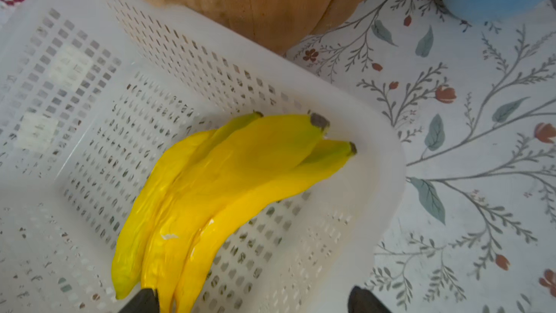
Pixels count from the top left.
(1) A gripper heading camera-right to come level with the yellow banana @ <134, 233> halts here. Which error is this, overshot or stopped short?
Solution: Overshot.
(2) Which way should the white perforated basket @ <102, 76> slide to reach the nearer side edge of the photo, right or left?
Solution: Left.
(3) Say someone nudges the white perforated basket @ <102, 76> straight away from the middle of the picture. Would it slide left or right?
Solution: Left.
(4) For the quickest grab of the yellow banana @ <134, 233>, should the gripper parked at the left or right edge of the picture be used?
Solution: Left.
